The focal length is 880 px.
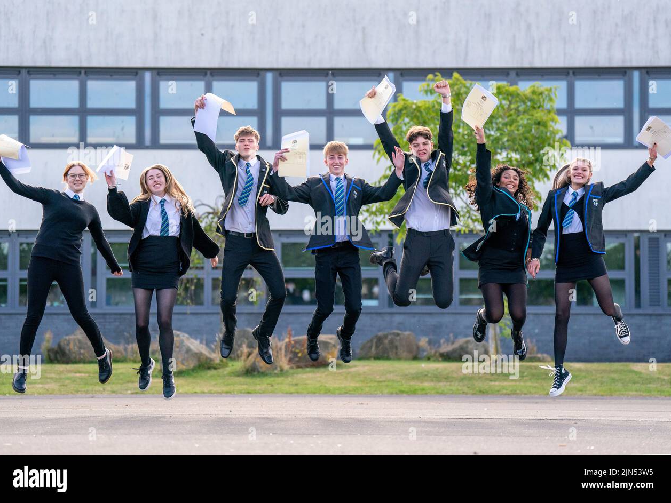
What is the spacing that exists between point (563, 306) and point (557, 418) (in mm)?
3415

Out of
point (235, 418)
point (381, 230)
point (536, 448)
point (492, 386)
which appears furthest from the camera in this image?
point (381, 230)

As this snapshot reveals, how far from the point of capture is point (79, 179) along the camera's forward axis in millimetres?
10164

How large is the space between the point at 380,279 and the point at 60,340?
8.42 metres

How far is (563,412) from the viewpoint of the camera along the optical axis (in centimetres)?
1435

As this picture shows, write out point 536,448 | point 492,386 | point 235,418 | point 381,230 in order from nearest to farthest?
point 536,448 → point 235,418 → point 492,386 → point 381,230

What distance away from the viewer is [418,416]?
13.6 metres

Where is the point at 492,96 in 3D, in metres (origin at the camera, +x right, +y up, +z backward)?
(1.69, 1.66, -9.41)

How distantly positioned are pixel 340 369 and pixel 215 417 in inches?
321

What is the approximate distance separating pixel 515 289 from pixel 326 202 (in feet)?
8.34

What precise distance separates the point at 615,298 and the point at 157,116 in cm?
1347

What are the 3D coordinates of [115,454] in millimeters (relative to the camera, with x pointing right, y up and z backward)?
(-2283, -2101, -9064)

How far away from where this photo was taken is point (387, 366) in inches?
833

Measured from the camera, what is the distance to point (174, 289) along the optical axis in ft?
32.9

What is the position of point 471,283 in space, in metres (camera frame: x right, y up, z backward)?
(3.66, -0.86, -23.64)

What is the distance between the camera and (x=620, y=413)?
14.3 meters

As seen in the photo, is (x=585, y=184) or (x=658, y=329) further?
(x=658, y=329)

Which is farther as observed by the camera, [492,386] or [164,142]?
[164,142]

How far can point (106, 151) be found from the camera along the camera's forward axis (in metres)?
23.6

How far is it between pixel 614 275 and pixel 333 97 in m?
9.08

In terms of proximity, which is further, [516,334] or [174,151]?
[174,151]

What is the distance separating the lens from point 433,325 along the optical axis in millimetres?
23304

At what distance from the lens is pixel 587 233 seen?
10110 millimetres
